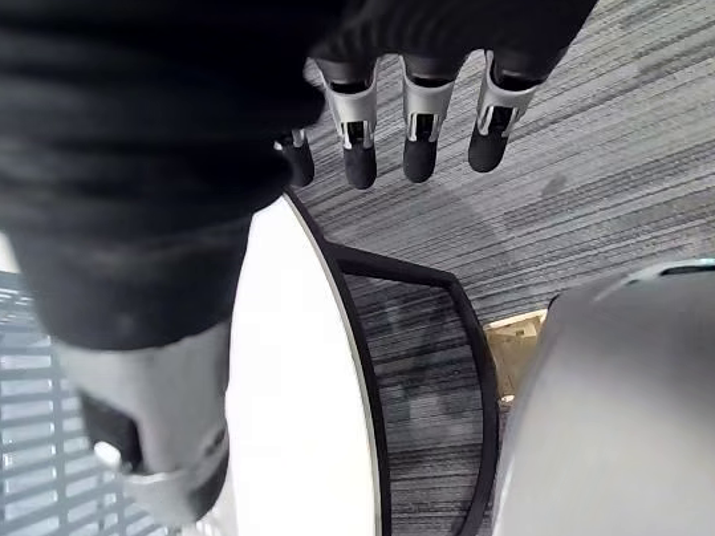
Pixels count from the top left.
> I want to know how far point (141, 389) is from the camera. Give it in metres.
0.065m.
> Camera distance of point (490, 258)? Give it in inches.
25.2in.
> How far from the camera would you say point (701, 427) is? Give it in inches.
5.0in.
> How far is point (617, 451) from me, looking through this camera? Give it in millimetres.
140mm.
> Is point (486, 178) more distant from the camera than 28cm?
Yes.
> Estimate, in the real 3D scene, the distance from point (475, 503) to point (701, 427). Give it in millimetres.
555mm.
